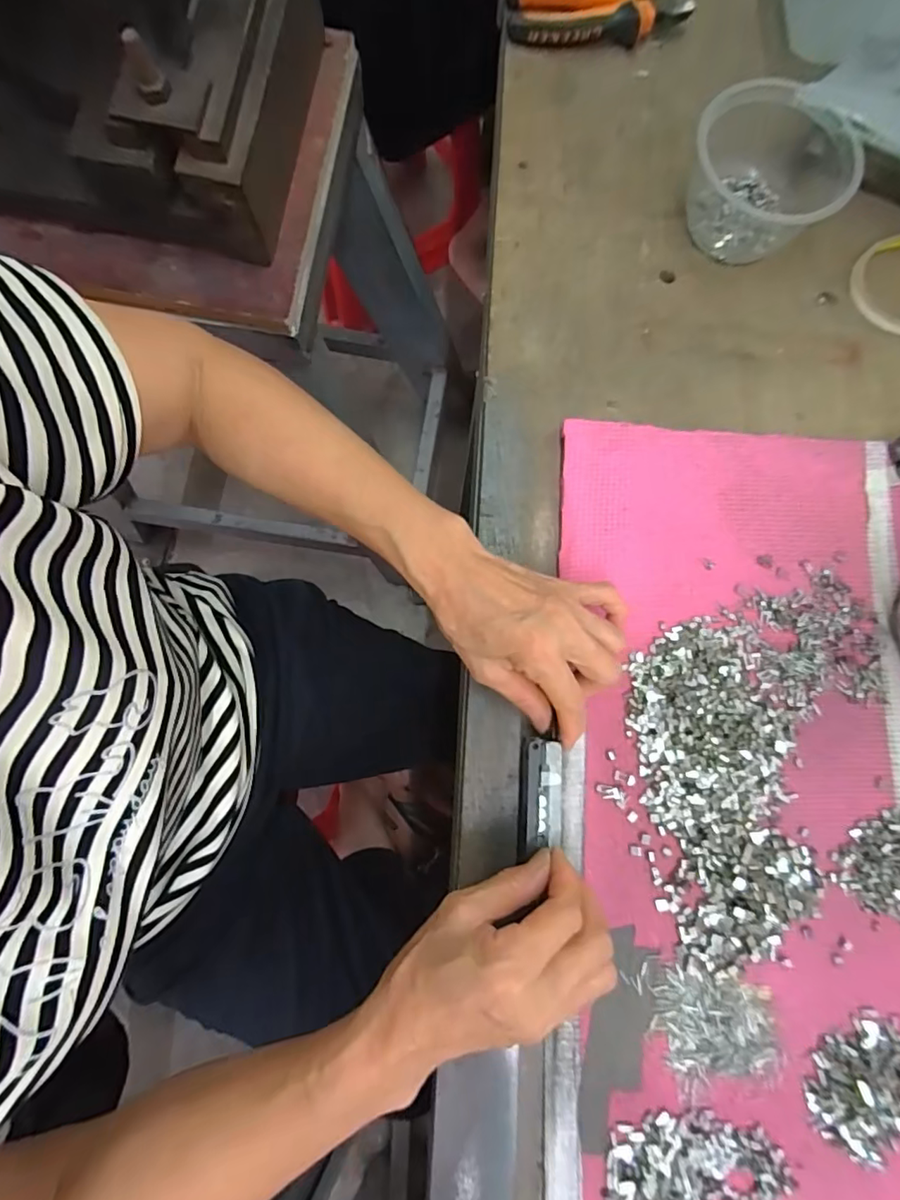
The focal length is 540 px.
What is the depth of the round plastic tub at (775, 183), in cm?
40.9
